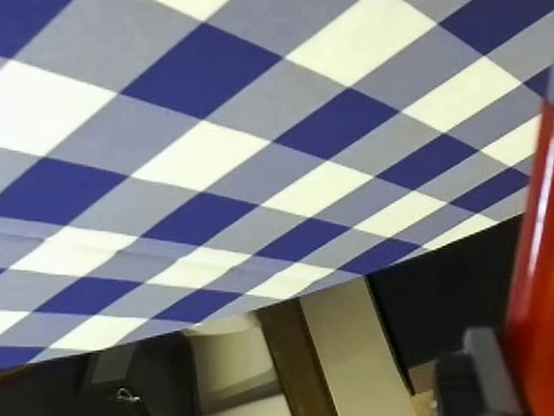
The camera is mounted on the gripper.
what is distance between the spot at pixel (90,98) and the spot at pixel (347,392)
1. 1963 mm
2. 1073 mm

2.

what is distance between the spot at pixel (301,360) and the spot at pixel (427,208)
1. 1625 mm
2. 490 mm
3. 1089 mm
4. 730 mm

2.

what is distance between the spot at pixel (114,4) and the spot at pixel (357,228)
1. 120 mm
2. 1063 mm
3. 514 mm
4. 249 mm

4.

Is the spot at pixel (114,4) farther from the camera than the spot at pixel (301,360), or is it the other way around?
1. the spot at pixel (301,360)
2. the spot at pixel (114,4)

1.

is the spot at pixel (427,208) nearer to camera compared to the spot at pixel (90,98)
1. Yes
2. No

2.

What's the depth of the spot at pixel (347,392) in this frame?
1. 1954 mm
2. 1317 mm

2.

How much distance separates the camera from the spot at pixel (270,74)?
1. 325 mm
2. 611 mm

1.

